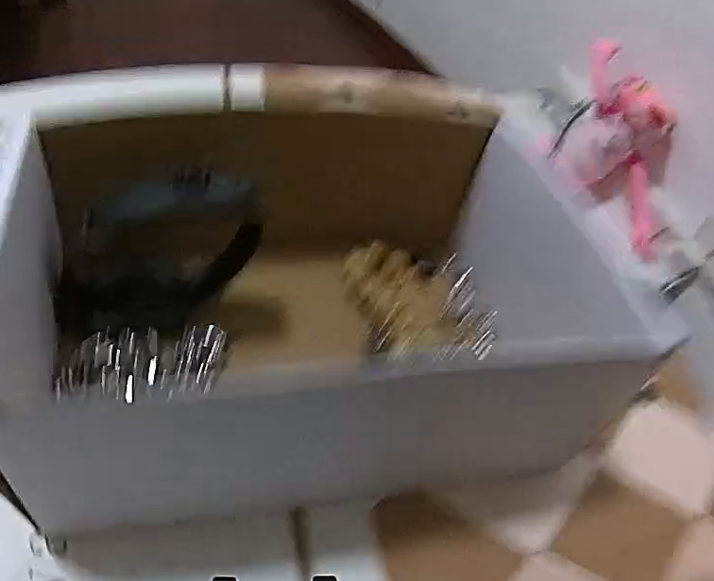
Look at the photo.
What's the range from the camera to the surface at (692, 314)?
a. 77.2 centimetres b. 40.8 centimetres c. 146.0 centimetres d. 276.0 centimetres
a. 77.2 centimetres
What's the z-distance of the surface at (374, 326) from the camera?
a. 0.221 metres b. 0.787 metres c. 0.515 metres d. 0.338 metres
a. 0.221 metres
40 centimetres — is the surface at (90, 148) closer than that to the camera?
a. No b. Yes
b. Yes
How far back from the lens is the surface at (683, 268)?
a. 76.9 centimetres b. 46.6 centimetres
a. 76.9 centimetres
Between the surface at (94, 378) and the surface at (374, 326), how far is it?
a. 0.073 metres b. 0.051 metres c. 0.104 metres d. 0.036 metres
c. 0.104 metres
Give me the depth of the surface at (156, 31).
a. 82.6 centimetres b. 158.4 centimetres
b. 158.4 centimetres
